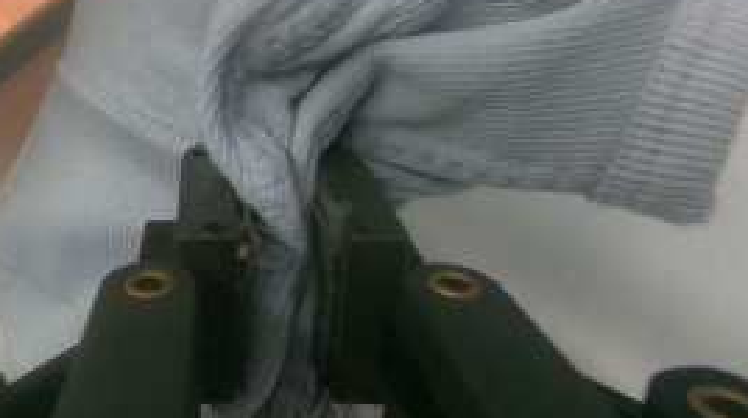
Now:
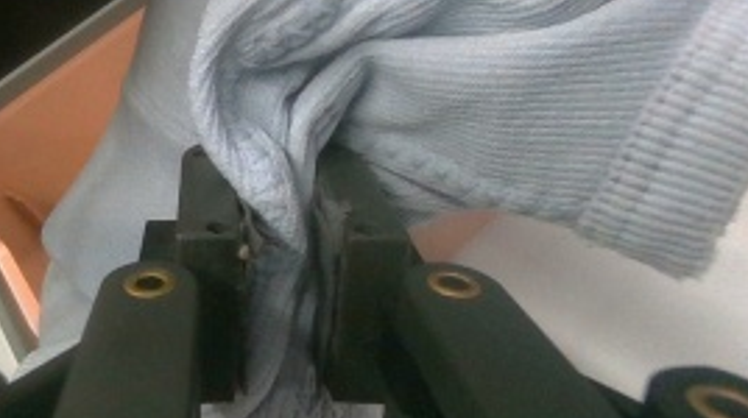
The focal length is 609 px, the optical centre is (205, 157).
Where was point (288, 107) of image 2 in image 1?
moved
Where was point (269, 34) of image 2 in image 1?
moved
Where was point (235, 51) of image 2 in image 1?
moved
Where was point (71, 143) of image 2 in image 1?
out of view
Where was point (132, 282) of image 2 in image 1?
on the gripper
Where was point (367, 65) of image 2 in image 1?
moved
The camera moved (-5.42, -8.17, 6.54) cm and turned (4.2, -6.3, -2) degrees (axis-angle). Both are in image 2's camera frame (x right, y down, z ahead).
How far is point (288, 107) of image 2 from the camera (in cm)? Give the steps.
Match in image 1: it moved, so can't triangulate
Estimated depth ≈ 9.3 cm
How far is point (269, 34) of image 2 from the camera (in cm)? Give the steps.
Match in image 1: it moved, so can't triangulate
Estimated depth ≈ 8.7 cm
